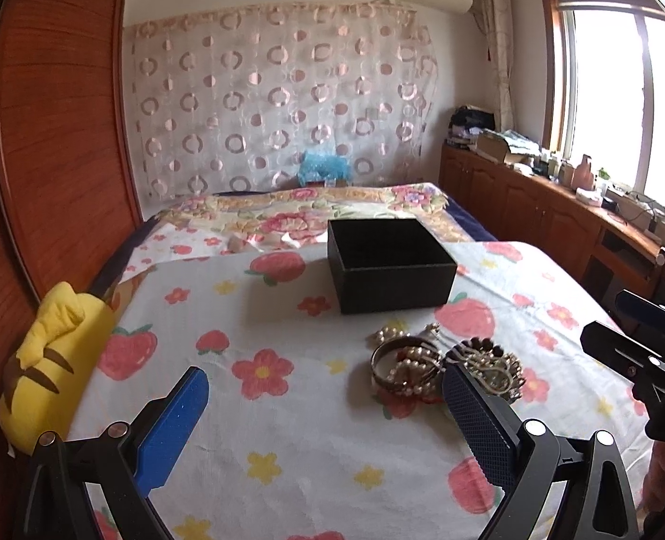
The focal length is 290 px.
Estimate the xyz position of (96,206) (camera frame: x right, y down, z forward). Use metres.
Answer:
(-0.846, -0.245, 0.776)

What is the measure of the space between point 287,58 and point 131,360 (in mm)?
2078

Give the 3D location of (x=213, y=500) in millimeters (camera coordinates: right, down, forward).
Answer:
(-80, 154, 137)

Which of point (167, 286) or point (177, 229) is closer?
point (167, 286)

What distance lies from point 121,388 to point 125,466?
23.0 centimetres

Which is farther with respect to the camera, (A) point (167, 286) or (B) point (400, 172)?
(B) point (400, 172)

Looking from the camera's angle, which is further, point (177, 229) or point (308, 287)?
point (177, 229)

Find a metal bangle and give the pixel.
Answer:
(400, 359)

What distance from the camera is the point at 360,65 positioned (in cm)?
170.7

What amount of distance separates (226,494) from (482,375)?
22.5 cm

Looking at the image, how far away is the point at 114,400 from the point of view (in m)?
0.19

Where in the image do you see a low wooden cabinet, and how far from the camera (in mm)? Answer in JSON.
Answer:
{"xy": [563, 210], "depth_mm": 1096}

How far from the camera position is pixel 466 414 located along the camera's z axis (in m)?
0.09

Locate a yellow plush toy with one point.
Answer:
[50, 371]

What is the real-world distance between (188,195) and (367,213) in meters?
1.48

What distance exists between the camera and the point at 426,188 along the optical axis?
57.57 inches

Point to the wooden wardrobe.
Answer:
[52,130]

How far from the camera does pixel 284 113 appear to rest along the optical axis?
183.0 centimetres

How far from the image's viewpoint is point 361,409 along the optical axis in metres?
0.21

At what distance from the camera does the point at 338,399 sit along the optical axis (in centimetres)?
21.8

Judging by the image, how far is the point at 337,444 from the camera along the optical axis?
18.4 cm
